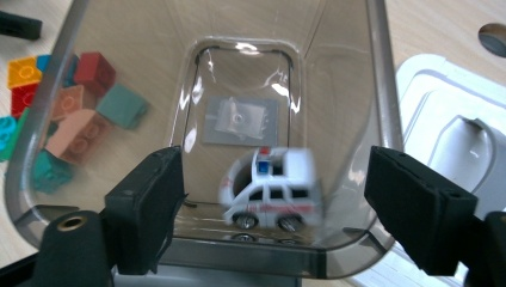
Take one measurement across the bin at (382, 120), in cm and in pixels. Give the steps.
Actual size ≈ 16.7 cm
Edge pixels: (19, 139), (400, 139)
Apparent size = 400 - 19 = 381 px
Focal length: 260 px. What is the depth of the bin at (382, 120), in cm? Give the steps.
Depth = focal length · actual size / apparent size = 260 · 16.7 / 381 = 11.4 cm
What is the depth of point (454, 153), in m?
0.238
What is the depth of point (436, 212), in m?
0.063
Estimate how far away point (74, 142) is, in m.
0.138
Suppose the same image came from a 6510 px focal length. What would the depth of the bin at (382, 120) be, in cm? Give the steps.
Depth = focal length · actual size / apparent size = 6510 · 16.7 / 381 = 285.3 cm
